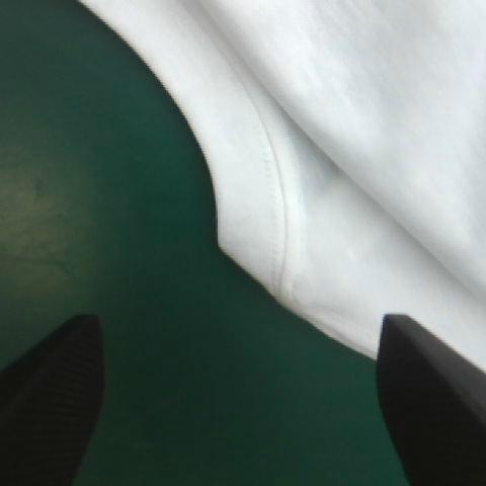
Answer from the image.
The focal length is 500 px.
For the hand to aim right at the T-shirt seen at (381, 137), up or down according to its camera? Use a full sentence.
Answer: To aim directly at the T-shirt, the end effector must shift, in its own camera frame, up.
Left or right: where is the T-shirt relative to the jaws? Use a full sentence.
Answer: The T-shirt lies to the gripper's right.
What's the camera depth reading for the T-shirt? No need to be exact. Use a full sentence.
Answer: In this image, the depth of the T-shirt is roughly 6 in.
